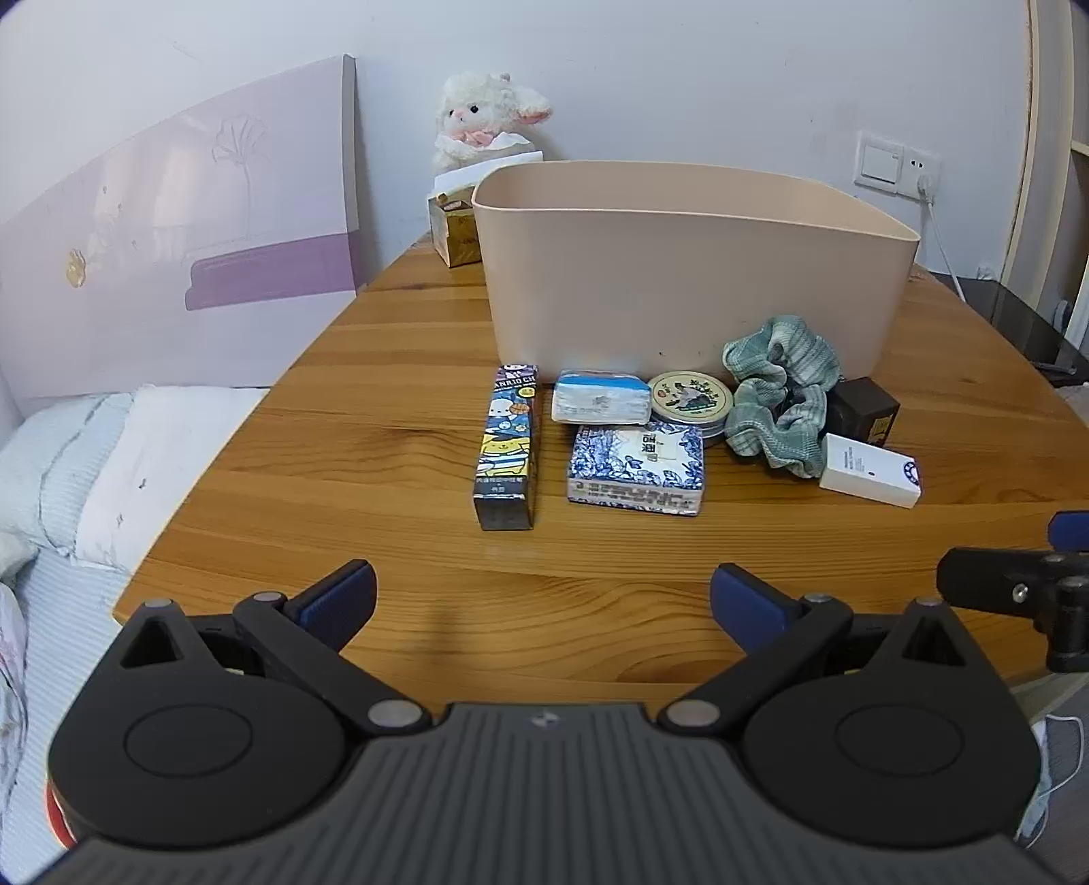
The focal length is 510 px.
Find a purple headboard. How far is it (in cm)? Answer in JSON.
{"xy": [203, 251], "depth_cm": 71.0}
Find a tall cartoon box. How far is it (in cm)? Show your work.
Position in the image: (510, 446)
Edges: (480, 447), (534, 449)
Apparent span = √((534 − 480)² + (449 − 447)²) = 54 px
Physical span ≈ 2.6 cm
Depth = focal length × physical span / apparent span = 510 × 2.6 / 54 = 24.6 cm
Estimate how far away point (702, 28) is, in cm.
52.3
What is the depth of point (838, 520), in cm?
23.0
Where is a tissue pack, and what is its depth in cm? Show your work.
Position in the image: (602, 397)
Edges: (553, 397), (650, 401)
Apparent span = √((650 − 553)² + (401 − 397)²) = 97 px
Physical span ≈ 4.7 cm
Depth = focal length × physical span / apparent span = 510 × 4.7 / 97 = 24.7 cm
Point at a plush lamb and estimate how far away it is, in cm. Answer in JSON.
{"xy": [484, 118], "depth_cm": 56.2}
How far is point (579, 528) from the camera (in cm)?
23.8
